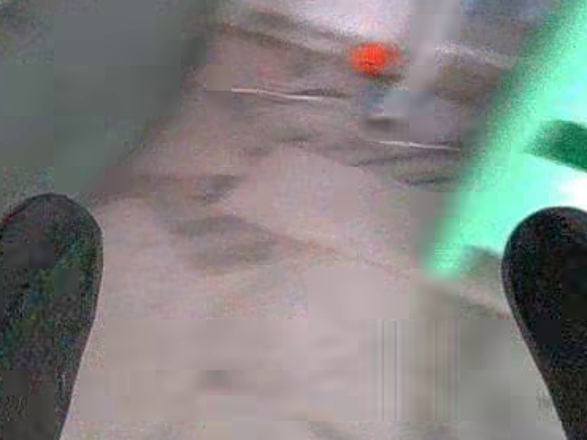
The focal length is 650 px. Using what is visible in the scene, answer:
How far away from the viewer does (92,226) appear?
98mm

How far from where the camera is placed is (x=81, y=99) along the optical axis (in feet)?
2.65

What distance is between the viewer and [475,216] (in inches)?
41.72

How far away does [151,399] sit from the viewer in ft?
2.89

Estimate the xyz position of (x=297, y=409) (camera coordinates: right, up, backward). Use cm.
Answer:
(0.4, -26.1, -90.0)

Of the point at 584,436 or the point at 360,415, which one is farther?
the point at 360,415

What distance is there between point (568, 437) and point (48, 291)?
0.227 ft

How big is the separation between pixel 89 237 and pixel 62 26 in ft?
2.57

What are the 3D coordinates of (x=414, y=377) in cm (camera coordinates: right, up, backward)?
(17.7, -23.1, -96.6)

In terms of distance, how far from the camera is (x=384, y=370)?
964 mm

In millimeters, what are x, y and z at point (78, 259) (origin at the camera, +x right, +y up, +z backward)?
(-30, -6, -89)

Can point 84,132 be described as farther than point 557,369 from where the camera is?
Yes

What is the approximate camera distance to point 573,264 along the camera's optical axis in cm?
8.7

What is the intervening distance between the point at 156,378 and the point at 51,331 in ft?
2.84

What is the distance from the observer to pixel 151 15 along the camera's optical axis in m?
0.92

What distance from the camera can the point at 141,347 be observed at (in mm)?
930

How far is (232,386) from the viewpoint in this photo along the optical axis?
2.979ft

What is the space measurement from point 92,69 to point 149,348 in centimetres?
40.3

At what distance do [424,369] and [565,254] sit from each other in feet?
3.04

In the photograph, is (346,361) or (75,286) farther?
(346,361)

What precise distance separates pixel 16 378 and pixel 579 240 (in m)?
0.07
